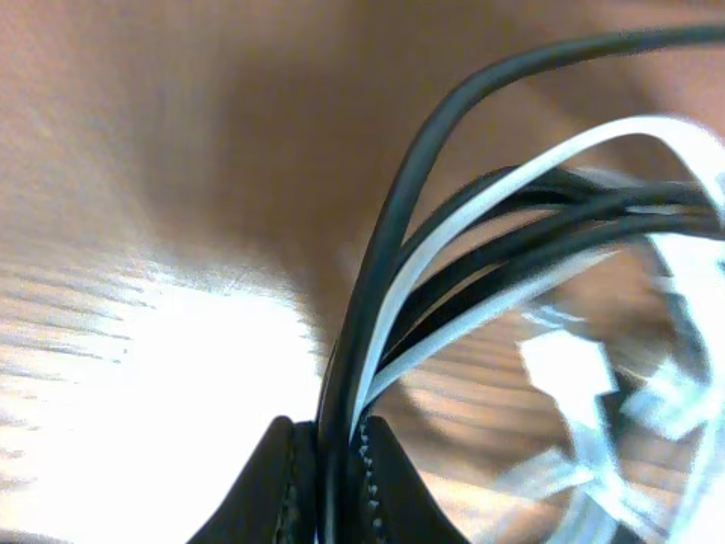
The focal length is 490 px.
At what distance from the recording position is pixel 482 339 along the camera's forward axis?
0.141m

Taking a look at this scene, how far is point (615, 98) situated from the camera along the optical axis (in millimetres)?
130

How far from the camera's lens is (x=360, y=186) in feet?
0.408

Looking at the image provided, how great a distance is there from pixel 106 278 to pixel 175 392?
1.41 inches

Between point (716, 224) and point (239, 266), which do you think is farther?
point (716, 224)

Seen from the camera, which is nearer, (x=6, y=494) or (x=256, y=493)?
(x=256, y=493)

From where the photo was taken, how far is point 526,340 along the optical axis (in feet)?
0.472

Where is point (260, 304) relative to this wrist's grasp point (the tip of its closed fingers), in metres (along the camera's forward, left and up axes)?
(0.033, 0.020, 0.025)

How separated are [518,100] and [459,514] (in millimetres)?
125

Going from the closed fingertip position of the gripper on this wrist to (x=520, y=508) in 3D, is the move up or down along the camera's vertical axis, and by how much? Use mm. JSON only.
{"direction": "down", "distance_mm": 43}

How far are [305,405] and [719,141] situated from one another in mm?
135

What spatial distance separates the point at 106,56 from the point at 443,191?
8.6 centimetres

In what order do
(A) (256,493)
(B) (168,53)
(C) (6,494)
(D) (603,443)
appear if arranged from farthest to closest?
(D) (603,443) → (C) (6,494) → (B) (168,53) → (A) (256,493)

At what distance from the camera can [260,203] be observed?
121 mm

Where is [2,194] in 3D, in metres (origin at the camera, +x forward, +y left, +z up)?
(0.109, 0.085, 0.018)

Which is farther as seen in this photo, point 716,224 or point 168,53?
point 716,224

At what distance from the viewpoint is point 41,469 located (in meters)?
0.129

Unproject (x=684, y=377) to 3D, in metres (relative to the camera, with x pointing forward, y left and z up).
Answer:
(0.158, -0.100, -0.033)

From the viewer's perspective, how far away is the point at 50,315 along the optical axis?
0.119m

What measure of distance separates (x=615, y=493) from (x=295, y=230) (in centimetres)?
13.7

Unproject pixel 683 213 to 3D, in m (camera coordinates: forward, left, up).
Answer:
(0.143, -0.090, 0.016)

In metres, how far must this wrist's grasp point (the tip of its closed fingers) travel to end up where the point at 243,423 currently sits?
0.050

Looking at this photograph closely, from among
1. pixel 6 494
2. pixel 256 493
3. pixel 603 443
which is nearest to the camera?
pixel 256 493

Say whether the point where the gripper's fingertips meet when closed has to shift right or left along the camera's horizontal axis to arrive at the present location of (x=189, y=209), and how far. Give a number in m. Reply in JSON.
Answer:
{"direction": "left", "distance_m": 0.035}

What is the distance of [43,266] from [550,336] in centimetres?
13.7

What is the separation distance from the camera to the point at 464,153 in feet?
0.416

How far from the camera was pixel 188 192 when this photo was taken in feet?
0.384
